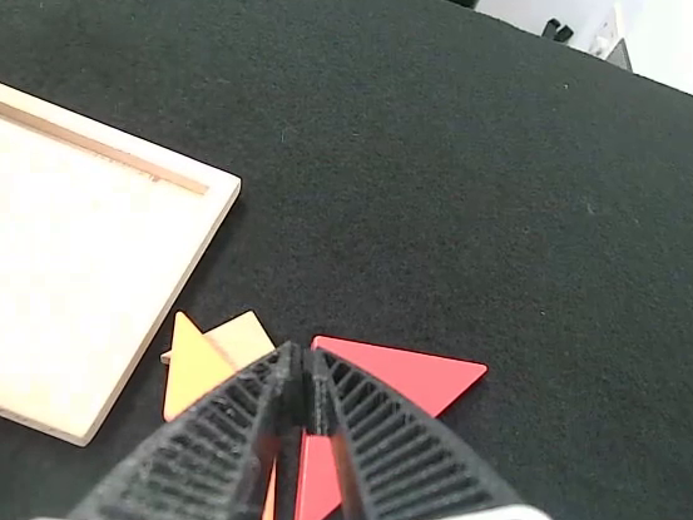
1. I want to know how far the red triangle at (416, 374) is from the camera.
20.5 cm or so.
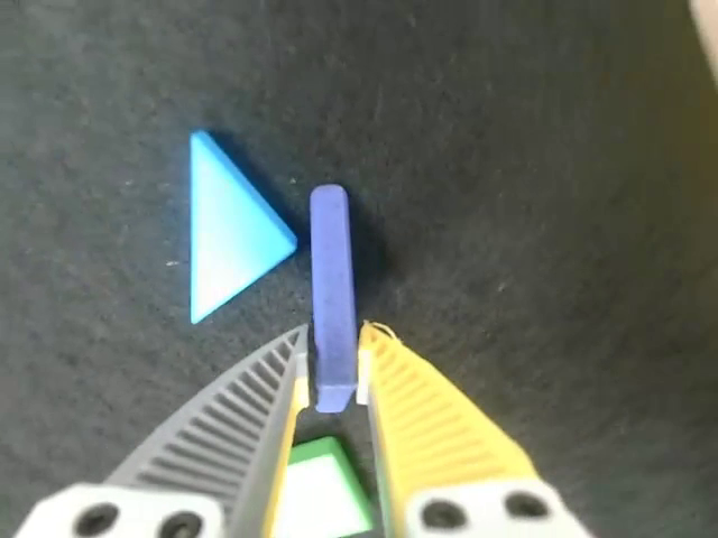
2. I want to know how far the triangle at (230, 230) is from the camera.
11.8 cm or so.
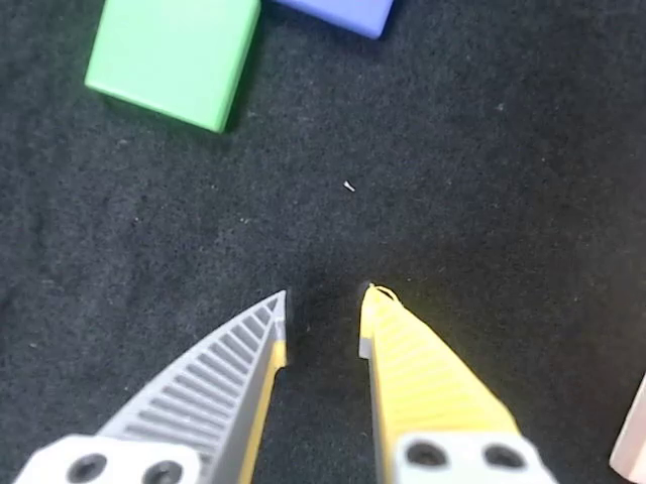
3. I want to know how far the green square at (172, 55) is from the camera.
11.8 cm or so.
